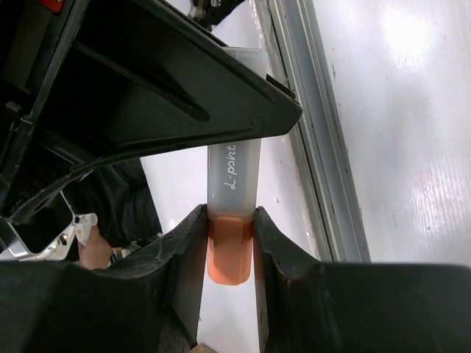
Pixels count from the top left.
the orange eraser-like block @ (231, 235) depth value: 5.3 in.
